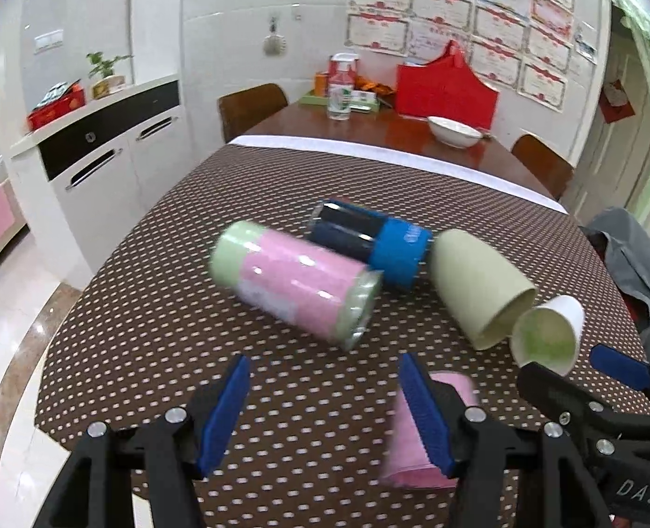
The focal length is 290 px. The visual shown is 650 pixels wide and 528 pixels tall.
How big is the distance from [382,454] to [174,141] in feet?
5.239

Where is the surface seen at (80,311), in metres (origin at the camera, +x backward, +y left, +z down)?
(-0.226, 0.267, 0.046)

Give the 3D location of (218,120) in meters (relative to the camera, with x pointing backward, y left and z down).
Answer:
(-1.322, 0.559, -0.775)

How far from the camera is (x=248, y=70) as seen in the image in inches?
44.46

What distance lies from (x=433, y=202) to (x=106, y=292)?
47.2cm

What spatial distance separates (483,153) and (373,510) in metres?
0.903

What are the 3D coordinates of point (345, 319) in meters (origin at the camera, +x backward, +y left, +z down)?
(-0.194, -0.014, 0.038)

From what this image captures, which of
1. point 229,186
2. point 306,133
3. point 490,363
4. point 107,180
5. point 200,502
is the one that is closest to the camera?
point 200,502

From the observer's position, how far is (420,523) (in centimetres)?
12.5

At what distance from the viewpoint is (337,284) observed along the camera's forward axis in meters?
0.200

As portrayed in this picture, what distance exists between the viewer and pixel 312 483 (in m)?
0.148

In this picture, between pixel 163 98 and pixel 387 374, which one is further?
pixel 163 98

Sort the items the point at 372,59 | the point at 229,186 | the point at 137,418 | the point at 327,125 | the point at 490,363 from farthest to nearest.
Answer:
1. the point at 372,59
2. the point at 327,125
3. the point at 229,186
4. the point at 490,363
5. the point at 137,418

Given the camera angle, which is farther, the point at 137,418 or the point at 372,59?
the point at 372,59

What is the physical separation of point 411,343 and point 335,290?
98mm

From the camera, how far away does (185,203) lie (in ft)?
1.249

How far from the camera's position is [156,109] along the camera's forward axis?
3.487 ft

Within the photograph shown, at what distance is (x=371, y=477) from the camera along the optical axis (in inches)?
6.03

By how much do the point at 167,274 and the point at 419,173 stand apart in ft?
1.514

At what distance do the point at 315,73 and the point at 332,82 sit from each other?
1.674 ft

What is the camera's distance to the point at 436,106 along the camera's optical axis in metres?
0.955

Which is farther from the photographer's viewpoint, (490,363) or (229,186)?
(229,186)

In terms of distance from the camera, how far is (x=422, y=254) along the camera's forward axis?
243 millimetres
